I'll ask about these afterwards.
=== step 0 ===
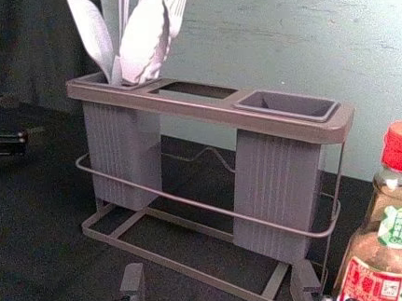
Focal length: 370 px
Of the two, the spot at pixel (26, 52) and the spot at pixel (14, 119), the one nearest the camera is the spot at pixel (14, 119).
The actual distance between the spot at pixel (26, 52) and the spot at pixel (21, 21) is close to 7 cm.
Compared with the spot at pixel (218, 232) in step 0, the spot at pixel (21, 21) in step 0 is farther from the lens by 44 cm.
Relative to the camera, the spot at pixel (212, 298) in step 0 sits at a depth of 31 cm.
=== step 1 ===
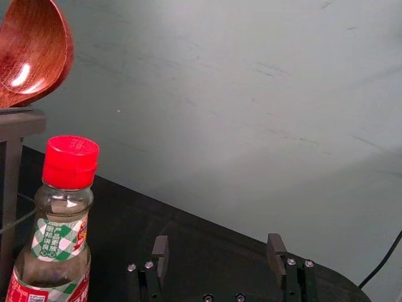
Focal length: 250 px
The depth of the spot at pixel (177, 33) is 63 cm.
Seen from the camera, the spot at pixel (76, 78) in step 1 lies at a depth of 72 cm.
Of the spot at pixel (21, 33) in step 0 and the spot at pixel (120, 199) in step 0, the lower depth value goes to the spot at pixel (120, 199) in step 0.
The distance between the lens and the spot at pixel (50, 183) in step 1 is 15 cm.
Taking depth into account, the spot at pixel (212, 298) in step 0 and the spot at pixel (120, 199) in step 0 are 12 cm apart.
